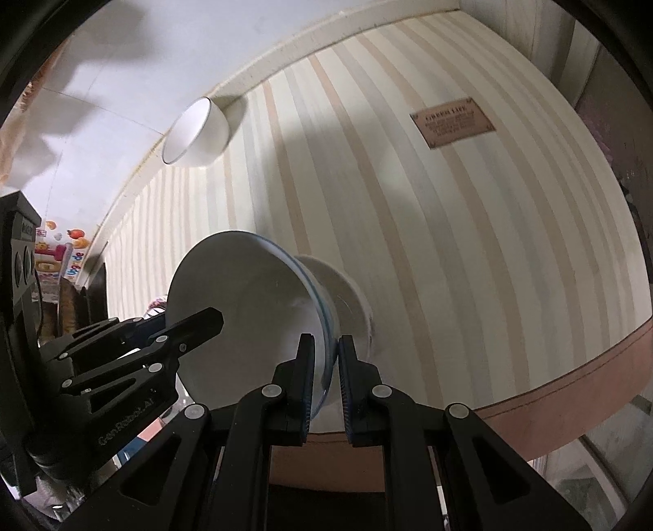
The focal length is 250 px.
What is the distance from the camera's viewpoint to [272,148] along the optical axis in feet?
0.846

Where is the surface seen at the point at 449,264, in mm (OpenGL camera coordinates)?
(93, 11, -178)

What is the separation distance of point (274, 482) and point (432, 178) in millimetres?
364

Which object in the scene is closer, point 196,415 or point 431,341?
point 196,415

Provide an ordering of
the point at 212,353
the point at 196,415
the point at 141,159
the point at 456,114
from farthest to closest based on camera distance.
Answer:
1. the point at 141,159
2. the point at 456,114
3. the point at 212,353
4. the point at 196,415

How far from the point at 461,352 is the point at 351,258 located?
0.388ft

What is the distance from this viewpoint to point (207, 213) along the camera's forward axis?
296 mm

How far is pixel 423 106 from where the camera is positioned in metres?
0.190

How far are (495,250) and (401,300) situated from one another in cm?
8.6

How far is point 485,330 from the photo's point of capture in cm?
16.2

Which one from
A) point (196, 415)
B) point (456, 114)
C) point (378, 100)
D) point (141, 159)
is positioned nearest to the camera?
point (196, 415)

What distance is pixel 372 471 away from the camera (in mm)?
186

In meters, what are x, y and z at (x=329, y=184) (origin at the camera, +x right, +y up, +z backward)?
(0.002, 0.088, -0.224)

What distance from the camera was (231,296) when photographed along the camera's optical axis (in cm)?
16.0

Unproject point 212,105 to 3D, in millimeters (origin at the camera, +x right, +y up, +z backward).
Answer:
(-147, 223, -245)

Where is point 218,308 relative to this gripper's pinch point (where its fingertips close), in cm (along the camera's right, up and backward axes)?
(-7.3, 1.7, -2.6)

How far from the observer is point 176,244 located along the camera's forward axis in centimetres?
32.3

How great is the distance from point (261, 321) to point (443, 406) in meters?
0.156

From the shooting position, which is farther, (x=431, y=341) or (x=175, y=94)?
(x=175, y=94)

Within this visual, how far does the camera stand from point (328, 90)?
0.235 m

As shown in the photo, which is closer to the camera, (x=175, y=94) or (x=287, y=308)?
(x=287, y=308)

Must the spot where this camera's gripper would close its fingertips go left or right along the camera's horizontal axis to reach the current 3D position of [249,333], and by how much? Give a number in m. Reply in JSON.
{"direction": "left", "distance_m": 0.054}

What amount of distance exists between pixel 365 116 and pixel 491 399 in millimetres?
280

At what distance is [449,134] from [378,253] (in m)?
0.128

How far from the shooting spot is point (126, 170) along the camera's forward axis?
0.353 meters

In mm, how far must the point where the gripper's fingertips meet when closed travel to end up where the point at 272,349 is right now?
54

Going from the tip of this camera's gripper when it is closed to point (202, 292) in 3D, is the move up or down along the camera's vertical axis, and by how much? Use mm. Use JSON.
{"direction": "up", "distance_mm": 28}
